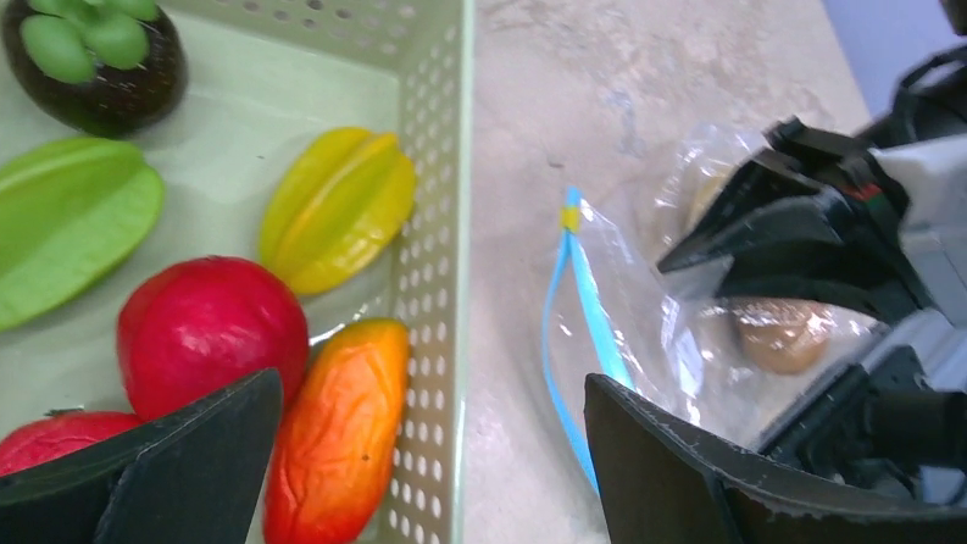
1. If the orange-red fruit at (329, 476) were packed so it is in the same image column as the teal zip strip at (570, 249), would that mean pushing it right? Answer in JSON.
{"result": "yes"}
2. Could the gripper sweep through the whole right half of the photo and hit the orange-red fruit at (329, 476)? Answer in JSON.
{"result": "no"}
